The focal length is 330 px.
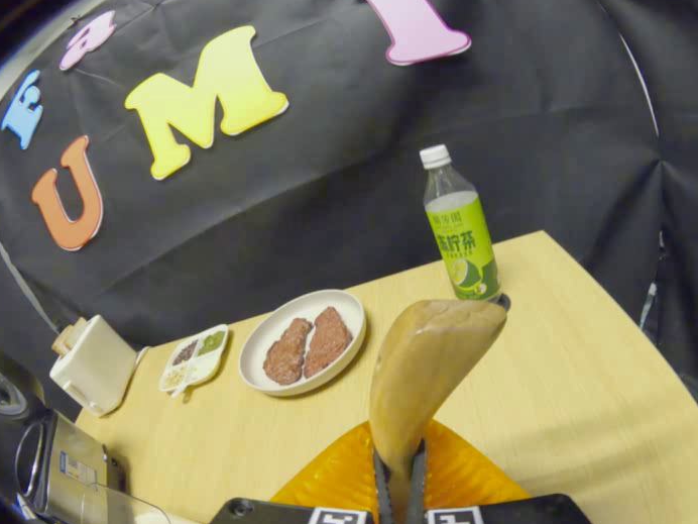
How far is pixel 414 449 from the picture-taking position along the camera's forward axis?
93mm

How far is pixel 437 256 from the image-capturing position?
63.1cm

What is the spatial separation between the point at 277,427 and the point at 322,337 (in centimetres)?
14.8

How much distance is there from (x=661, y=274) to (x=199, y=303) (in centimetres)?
117.8

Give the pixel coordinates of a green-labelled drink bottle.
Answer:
(460, 226)

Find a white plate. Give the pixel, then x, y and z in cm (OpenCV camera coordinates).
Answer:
(303, 340), at (-6.7, 12.4, 44.0)

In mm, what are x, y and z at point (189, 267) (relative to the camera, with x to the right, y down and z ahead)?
(-372, 5, 685)

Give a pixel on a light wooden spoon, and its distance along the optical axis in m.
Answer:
[422, 368], 0.084 m

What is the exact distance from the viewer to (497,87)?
468 millimetres

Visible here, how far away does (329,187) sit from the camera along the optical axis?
593 mm

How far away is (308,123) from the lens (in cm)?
54.6

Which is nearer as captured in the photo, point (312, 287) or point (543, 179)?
point (543, 179)

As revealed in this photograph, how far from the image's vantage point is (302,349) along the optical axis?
423mm

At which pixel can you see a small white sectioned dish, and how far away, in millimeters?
[196, 355], 531 millimeters

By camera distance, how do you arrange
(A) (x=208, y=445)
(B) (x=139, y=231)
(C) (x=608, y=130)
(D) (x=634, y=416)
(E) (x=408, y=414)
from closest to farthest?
(E) (x=408, y=414), (D) (x=634, y=416), (A) (x=208, y=445), (C) (x=608, y=130), (B) (x=139, y=231)

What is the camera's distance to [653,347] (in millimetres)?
185

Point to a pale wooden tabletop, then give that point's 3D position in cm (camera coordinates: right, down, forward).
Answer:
(573, 398), at (18.4, 12.5, 19.7)

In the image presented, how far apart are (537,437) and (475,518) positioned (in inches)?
7.75

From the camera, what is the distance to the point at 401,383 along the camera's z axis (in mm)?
87

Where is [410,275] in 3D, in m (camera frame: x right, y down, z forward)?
(0.094, 0.022, 0.490)

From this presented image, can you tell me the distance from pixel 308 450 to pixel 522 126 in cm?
66.2

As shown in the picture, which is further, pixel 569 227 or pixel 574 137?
pixel 569 227
